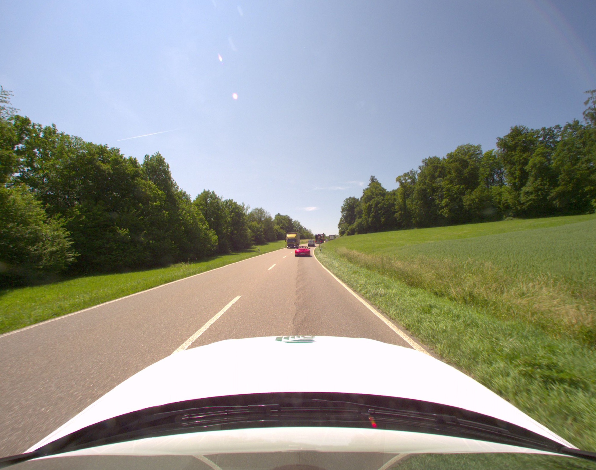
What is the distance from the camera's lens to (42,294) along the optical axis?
15.6 m

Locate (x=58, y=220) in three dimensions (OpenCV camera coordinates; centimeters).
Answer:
(-2802, -167, 2803)

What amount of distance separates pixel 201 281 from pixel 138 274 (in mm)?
21137

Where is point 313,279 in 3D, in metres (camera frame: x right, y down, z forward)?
(0.66, 1.93, 10.73)

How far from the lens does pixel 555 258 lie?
1402cm

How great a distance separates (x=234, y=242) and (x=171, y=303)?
66.2 meters

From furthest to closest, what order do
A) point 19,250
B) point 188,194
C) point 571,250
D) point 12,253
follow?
point 188,194 → point 12,253 → point 19,250 → point 571,250

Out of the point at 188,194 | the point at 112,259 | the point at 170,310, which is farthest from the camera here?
the point at 188,194

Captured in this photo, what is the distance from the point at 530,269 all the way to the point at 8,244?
3678 cm

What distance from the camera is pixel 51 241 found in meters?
23.1

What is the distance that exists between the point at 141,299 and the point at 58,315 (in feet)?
5.89

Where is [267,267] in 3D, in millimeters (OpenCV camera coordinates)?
(-2087, 2174, 16347)

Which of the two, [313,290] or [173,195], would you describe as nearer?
[313,290]

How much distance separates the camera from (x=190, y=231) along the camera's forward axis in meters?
45.9

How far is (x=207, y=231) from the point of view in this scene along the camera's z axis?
5384cm

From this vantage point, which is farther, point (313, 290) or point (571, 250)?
point (571, 250)

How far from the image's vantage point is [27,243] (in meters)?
23.9

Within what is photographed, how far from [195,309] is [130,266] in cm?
3388

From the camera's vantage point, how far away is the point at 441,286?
9308mm

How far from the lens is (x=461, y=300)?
787cm

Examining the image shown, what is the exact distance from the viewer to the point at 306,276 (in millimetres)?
11693

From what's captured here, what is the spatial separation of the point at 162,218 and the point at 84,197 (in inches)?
380

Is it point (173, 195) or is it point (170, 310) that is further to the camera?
point (173, 195)
